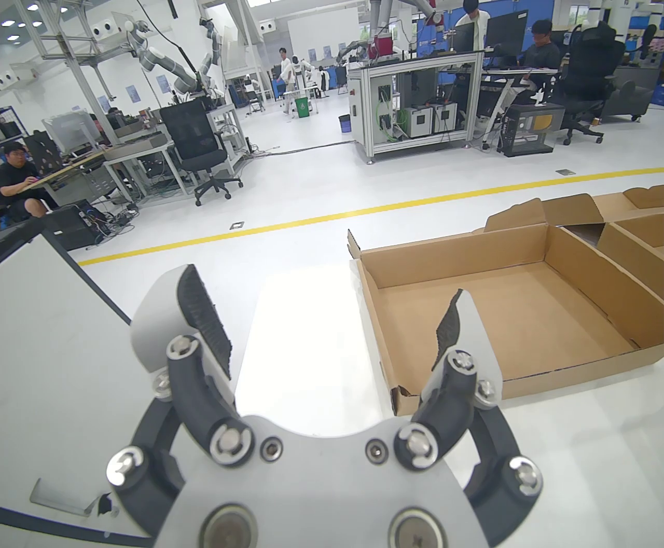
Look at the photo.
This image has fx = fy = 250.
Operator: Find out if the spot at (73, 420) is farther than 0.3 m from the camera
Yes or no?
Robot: Yes
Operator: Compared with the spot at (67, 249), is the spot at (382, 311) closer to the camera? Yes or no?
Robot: Yes
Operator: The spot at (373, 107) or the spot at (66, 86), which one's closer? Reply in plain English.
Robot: I'd say the spot at (373, 107).
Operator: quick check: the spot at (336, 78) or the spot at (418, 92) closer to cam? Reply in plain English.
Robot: the spot at (418, 92)
